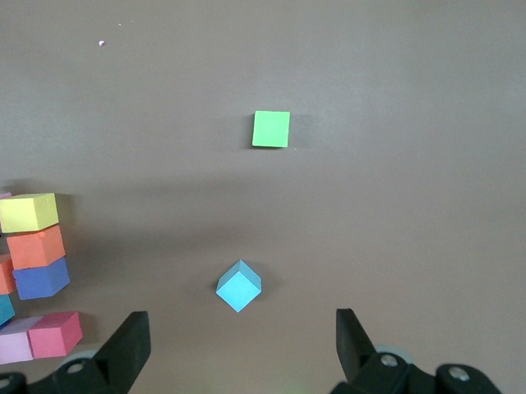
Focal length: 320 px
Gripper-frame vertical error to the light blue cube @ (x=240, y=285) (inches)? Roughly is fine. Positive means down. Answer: 6
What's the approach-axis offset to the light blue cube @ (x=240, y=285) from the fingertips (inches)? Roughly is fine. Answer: 16
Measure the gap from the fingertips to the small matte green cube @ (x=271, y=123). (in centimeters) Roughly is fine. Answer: 41
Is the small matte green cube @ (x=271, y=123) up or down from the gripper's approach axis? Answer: up
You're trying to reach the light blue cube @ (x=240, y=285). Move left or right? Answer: left
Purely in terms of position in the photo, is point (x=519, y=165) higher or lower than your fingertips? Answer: higher
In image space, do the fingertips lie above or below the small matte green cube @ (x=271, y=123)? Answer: below
